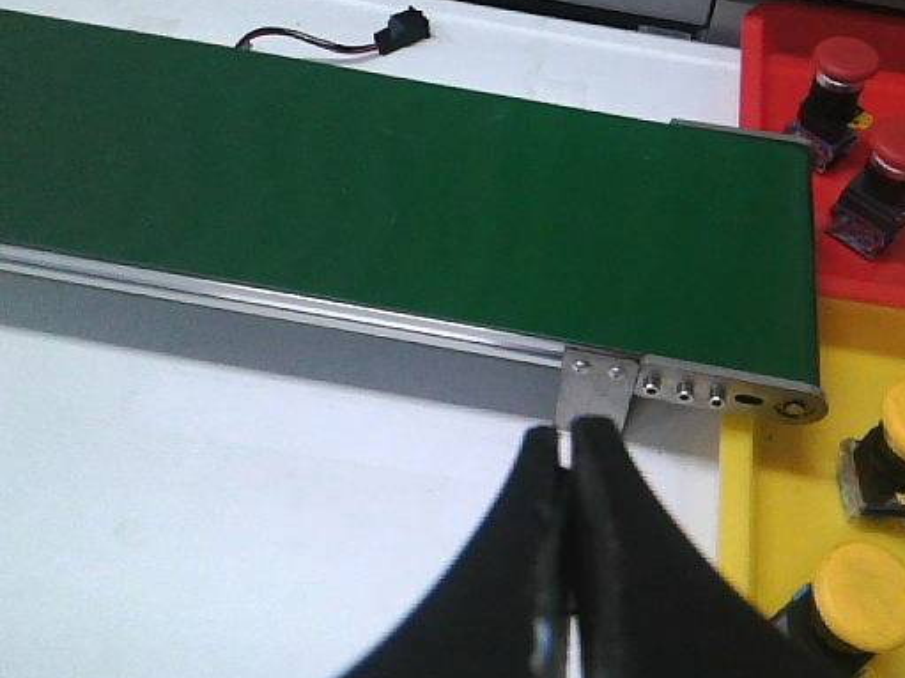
If the photo were flipped horizontally, which side would the yellow button @ (868, 595) be on, right or left?
left

Suppose a haze effect is added that grows stronger toward the bottom of the picture; which of the red button @ (843, 59) or the yellow button @ (868, 595) looks hazier?
the yellow button

Pulling the yellow button @ (868, 595) to centre it in the picture: is the leading edge its right or left side?
left

If objects were handed over in order from the top of the image to the bottom, which of the red button @ (843, 59) or the yellow button @ (868, 595) would be handed over first?
the red button

